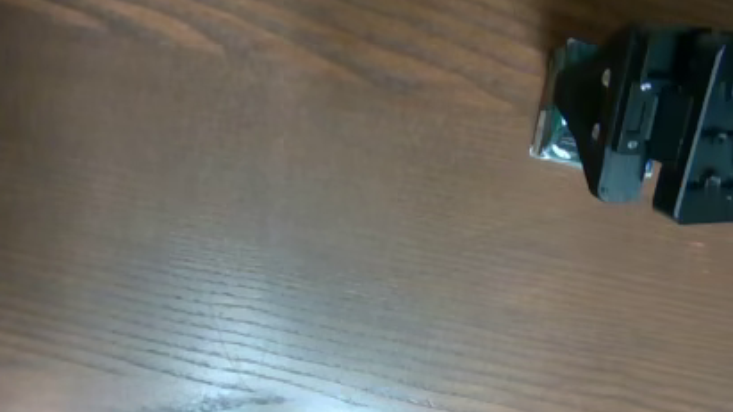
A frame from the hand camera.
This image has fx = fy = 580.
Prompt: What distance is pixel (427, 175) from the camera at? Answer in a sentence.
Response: Pixel (427, 175) is at a depth of 0.328 metres.

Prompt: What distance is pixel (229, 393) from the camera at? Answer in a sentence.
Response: Pixel (229, 393) is at a depth of 0.327 metres.

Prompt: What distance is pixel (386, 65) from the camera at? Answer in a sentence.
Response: Pixel (386, 65) is at a depth of 0.323 metres.

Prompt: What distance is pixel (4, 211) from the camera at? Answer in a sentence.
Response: Pixel (4, 211) is at a depth of 0.315 metres.

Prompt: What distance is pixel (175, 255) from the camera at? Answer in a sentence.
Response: Pixel (175, 255) is at a depth of 0.321 metres.

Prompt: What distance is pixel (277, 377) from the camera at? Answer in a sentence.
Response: Pixel (277, 377) is at a depth of 0.328 metres.

